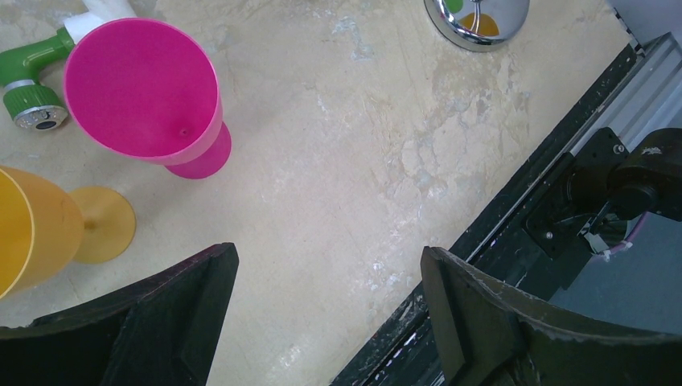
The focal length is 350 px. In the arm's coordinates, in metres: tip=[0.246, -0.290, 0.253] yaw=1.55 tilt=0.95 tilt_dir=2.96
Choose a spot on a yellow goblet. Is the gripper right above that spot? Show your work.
Yellow goblet: pixel (60, 225)
Where the gripper would land: (289, 237)
Gap right in the image ≈ -0.149 m
Gap up in the image ≈ 0.011 m
Image right, in the arm's axes = (cos(yaw), sin(yaw)) = (cos(1.55), sin(1.55)) = (0.021, 1.000)
Image up, in the arm's axes = (-sin(yaw), cos(yaw)) = (-1.000, 0.021)
Move = gap right × image right + gap up × image up = -0.149 × (0.021, 1.000) + 0.011 × (-1.000, 0.021) = (-0.014, -0.149) m
New position = tip + move = (0.246, -0.290) + (-0.014, -0.149) = (0.232, -0.439) m
Length of the move = √((-0.014)² + (-0.149)²) = 0.150 m
Lined up (within 0.02 m)? 0.150 ≥ 0.02, so no
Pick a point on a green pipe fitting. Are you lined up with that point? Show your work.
Green pipe fitting: pixel (36, 108)
Where the gripper would land: (289, 237)
Gap right in the image ≈ -0.222 m
Gap up in the image ≈ 0.111 m
Image right, in the arm's axes = (cos(yaw), sin(yaw)) = (cos(1.55), sin(1.55)) = (0.021, 1.000)
Image up, in the arm's axes = (-sin(yaw), cos(yaw)) = (-1.000, 0.021)
Move = gap right × image right + gap up × image up = -0.222 × (0.021, 1.000) + 0.111 × (-1.000, 0.021) = (-0.116, -0.220) m
New position = tip + move = (0.246, -0.290) + (-0.116, -0.220) = (0.130, -0.510) m
Length of the move = √((-0.116)² + (-0.220)²) = 0.249 m
Lined up (within 0.02 m)? 0.249 ≥ 0.02, so no
